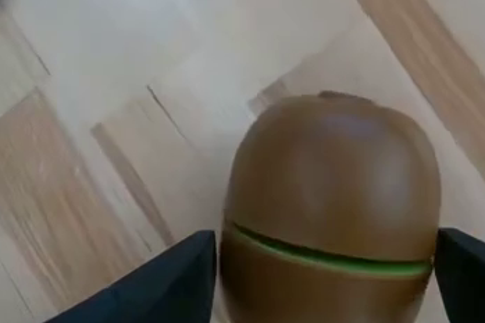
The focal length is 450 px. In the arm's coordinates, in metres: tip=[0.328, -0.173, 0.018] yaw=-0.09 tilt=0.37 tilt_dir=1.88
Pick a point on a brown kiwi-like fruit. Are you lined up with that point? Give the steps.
Brown kiwi-like fruit: at (332, 209)
Going straight down, the gripper lands at: (330, 248)
Gap right in the picture ≈ 0.002 m
Gap up in the picture ≈ 0.011 m
Picture right, in the arm's axes = (cos(yaw), sin(yaw)) = (cos(-0.09), sin(-0.09)) = (0.996, -0.090)
Picture up, in the arm's axes = (-sin(yaw), cos(yaw)) = (0.090, 0.996)
Move = gap right × picture right + gap up × picture up = 0.002 × (0.996, -0.090) + 0.011 × (0.090, 0.996) = (0.003, 0.011) m
Target = tip + move = (0.328, -0.173) + (0.003, 0.011) = (0.331, -0.162) m
Length of the move = √(0.003² + 0.011²) = 0.011 m
Lined up (within 0.02 m)? 0.011 < 0.02, so yes
